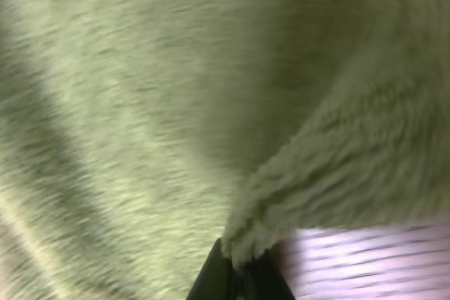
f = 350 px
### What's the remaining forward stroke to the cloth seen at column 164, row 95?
0.029 meters

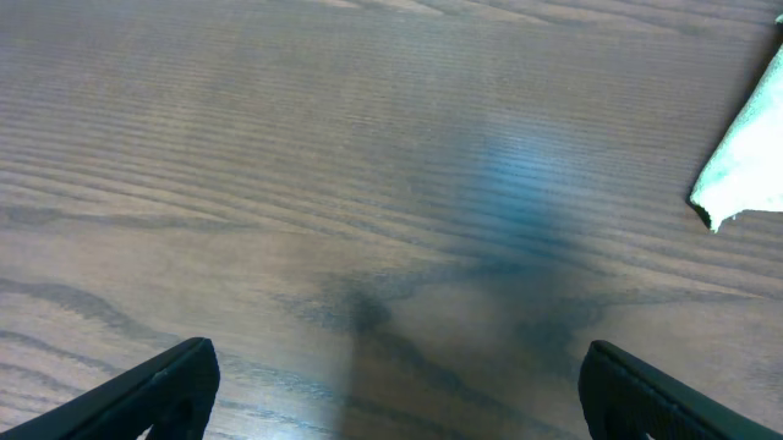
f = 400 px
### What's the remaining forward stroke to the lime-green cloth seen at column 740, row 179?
0.131 meters

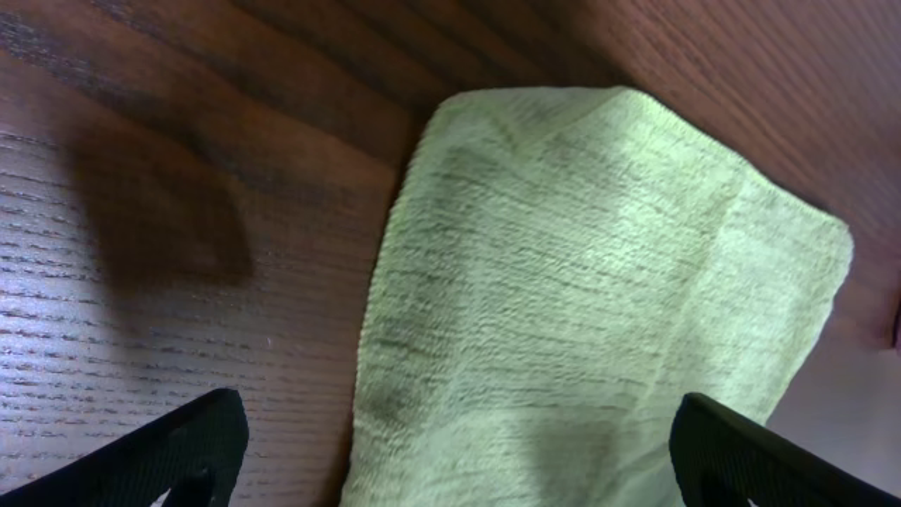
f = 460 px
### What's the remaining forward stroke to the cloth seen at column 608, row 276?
0.084 meters

